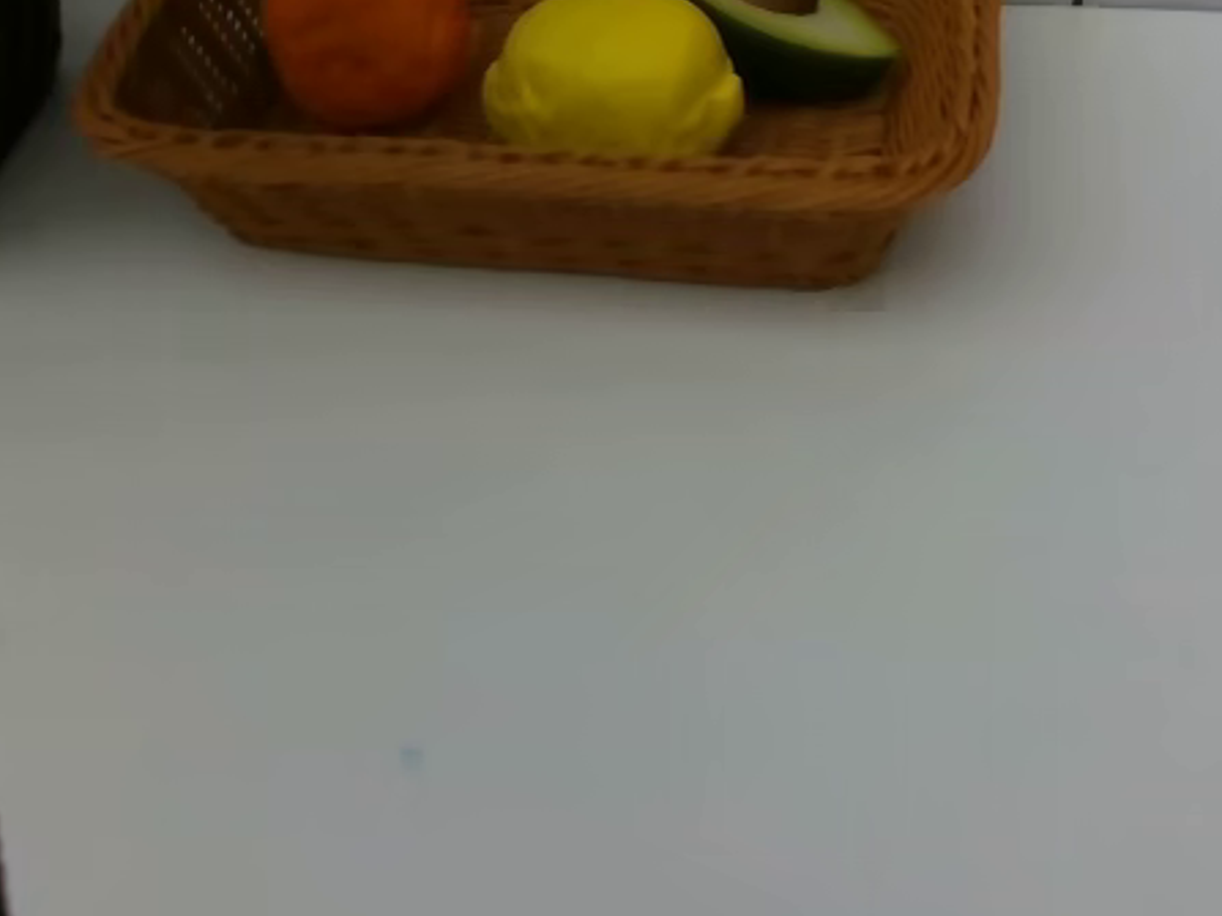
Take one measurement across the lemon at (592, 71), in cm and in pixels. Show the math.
Actual size ≈ 8.2 cm
Edges: (487, 71), (734, 71)
Apparent size = 734 − 487 = 247 px
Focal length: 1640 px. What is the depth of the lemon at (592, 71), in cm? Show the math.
Depth = focal length × actual size / apparent size = 1640 × 8.2 / 247 = 54.4 cm
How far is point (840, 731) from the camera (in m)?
0.43
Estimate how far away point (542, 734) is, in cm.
43.9
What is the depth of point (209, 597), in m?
0.48
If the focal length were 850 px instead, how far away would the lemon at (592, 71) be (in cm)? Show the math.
Depth = focal length × actual size / apparent size = 850 × 8.2 / 247 = 28.2 cm
